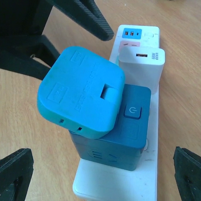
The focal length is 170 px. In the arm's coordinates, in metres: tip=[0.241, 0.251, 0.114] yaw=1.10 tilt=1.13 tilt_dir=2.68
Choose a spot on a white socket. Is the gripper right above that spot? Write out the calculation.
White socket: at (115, 184)
Spot straight below the gripper: (104, 185)
Error right in the picture: about 0.011 m
Error up in the picture: about 0.001 m
Picture right, in the arm's axes = (cos(yaw), sin(yaw)) = (cos(1.10), sin(1.10)) = (0.454, 0.891)
Picture up, in the arm's axes = (-sin(yaw), cos(yaw)) = (-0.891, 0.454)
Move = error right * picture right + error up * picture up = 0.011 * (0.454, 0.891) + 0.001 * (-0.891, 0.454) = (0.004, 0.010) m
Goal = tip + move = (0.241, 0.251) + (0.004, 0.010) = (0.245, 0.261) m
Length of the move = sqrt(0.004^2 + 0.010^2) = 0.011 m
Lined up (within 0.02 m)? 0.011 < 0.02, so yes
